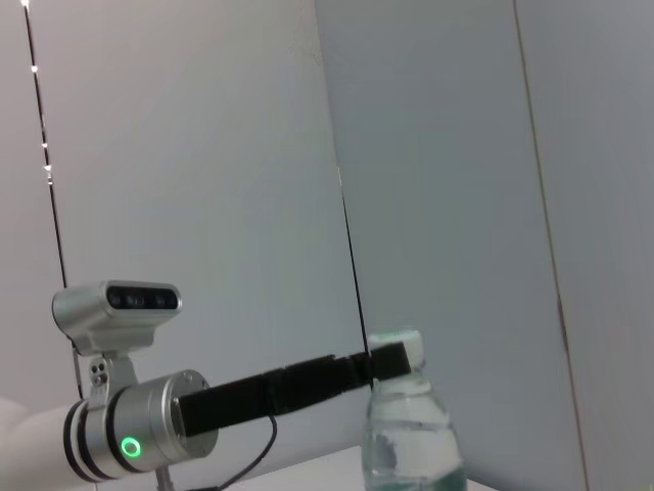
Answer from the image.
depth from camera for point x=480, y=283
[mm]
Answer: ~687 millimetres
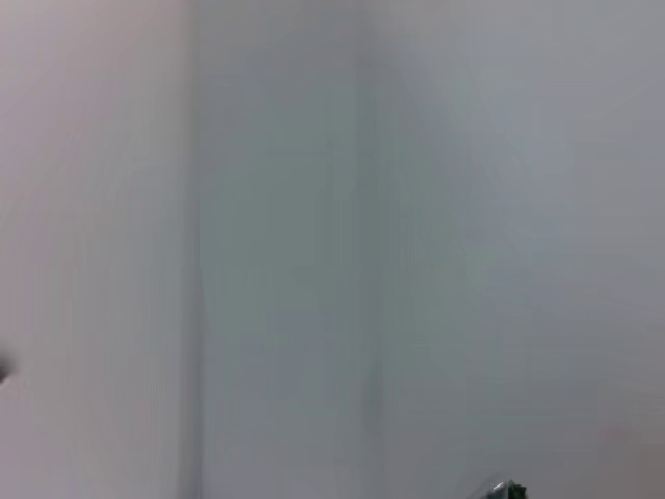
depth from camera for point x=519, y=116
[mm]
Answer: ~537 millimetres
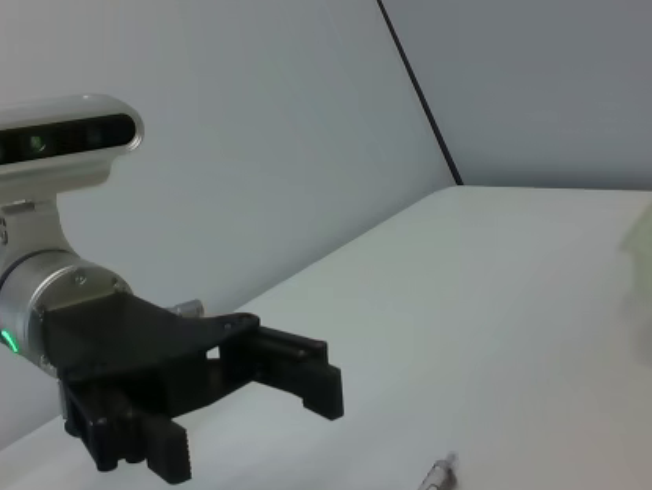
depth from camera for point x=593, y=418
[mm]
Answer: ~496 millimetres
